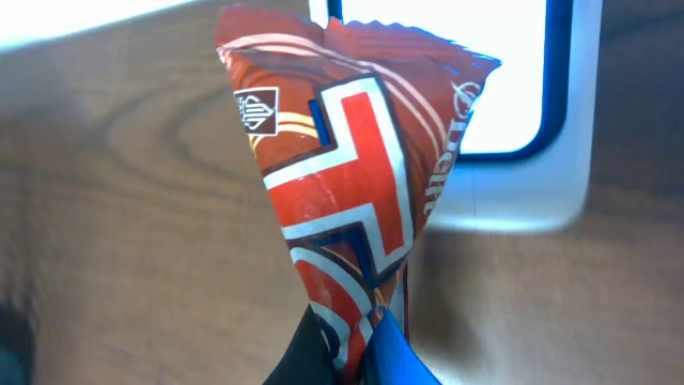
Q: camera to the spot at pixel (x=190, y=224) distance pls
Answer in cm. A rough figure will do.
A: 24
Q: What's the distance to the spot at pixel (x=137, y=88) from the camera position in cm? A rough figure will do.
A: 28
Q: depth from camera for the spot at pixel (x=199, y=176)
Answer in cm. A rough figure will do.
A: 24
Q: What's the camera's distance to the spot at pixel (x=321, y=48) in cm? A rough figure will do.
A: 7
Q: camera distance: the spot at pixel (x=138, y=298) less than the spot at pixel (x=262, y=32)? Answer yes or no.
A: No.
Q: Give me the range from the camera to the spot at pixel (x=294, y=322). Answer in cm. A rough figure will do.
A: 21
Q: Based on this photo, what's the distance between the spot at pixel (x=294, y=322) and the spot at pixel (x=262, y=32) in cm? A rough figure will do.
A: 17
